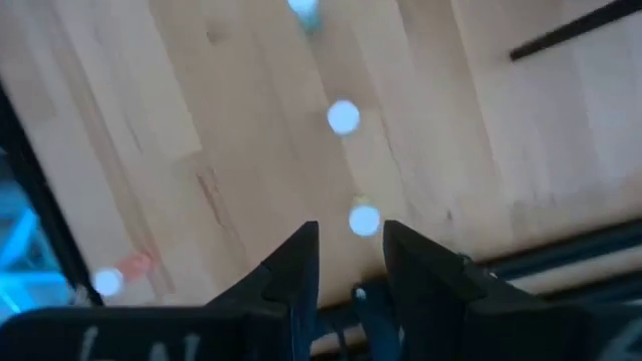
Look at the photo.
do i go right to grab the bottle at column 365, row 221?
yes
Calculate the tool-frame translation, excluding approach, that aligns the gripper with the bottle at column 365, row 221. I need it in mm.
right: 30 mm and down: 77 mm
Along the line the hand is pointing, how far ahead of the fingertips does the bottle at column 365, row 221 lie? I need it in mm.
approximately 157 mm
